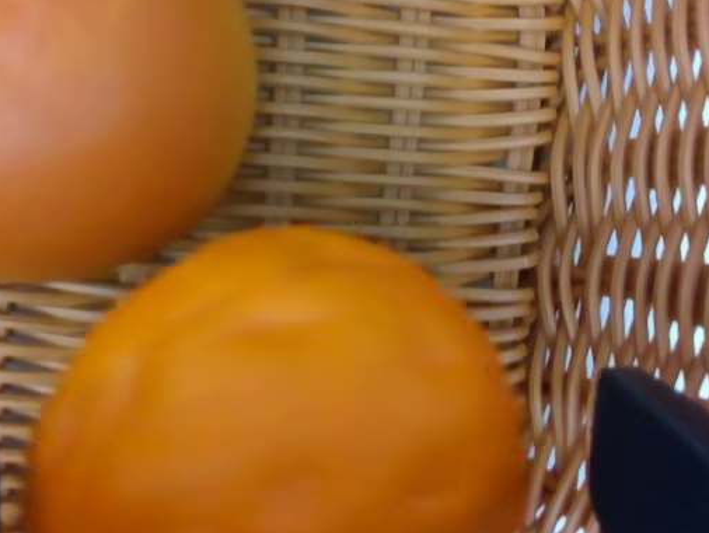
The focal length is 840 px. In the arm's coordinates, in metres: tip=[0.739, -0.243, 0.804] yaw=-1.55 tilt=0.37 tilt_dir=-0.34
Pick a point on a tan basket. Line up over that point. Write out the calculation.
Tan basket: pixel (484, 34)
Going straight down, the gripper lands at: (296, 422)
Offset right in the picture ≈ 0.048 m
Offset up in the picture ≈ 0.063 m
Picture right, in the arm's axes = (cos(yaw), sin(yaw)) = (cos(-1.55), sin(-1.55)) = (0.021, -1.000)
Picture up, in the arm's axes = (-sin(yaw), cos(yaw)) = (1.000, 0.021)
Move = offset right · picture right + offset up · picture up = 0.048 · (0.021, -1.000) + 0.063 · (1.000, 0.021) = (0.064, -0.047) m
Goal = tip + move = (0.739, -0.243) + (0.064, -0.047) = (0.803, -0.290) m
Length of the move = √(0.064² + (-0.047)²) = 0.079 m
Lined up before the move (within 0.02 m)? 0.079 ≥ 0.02, so no
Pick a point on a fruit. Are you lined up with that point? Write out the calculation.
Fruit: pixel (213, 441)
Going straight down, the gripper lands at: (296, 422)
Offset right in the picture ≈ -0.012 m
Offset up in the picture ≈ 0.000 m
Picture right, in the arm's axes = (cos(yaw), sin(yaw)) = (cos(-1.55), sin(-1.55)) = (0.021, -1.000)
Picture up, in the arm's axes = (-sin(yaw), cos(yaw)) = (1.000, 0.021)
Move = offset right · picture right + offset up · picture up = -0.012 · (0.021, -1.000) + 0.000 · (1.000, 0.021) = (0.000, 0.012) m
Goal = tip + move = (0.739, -0.243) + (0.000, 0.012) = (0.739, -0.231) m
Length of the move = √(0.000² + 0.012²) = 0.012 m
Lined up (within 0.02 m)? 0.012 < 0.02, so yes
